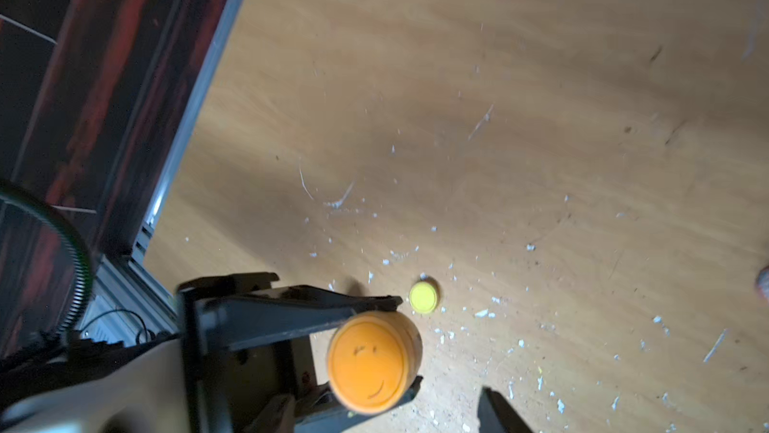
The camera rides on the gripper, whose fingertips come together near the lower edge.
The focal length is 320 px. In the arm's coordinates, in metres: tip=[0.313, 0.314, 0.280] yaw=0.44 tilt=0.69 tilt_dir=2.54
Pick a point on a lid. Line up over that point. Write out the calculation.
Lid: at (373, 362)
Going straight down, the gripper lands at: (403, 387)
Gap right in the image ≈ -0.010 m
Gap up in the image ≈ 0.006 m
Image right, in the arm's axes = (cos(yaw), sin(yaw)) = (cos(0.44), sin(0.44)) = (0.905, 0.426)
Image up, in the arm's axes = (-sin(yaw), cos(yaw)) = (-0.426, 0.905)
Move = gap right · image right + gap up · image up = -0.010 · (0.905, 0.426) + 0.006 · (-0.426, 0.905) = (-0.012, 0.001) m
Target = tip + move = (0.313, 0.314) + (-0.012, 0.001) = (0.301, 0.315) m
Distance to move = √((-0.012)² + 0.001²) = 0.012 m
Lined up before the move (within 0.02 m)? 0.012 < 0.02, so yes
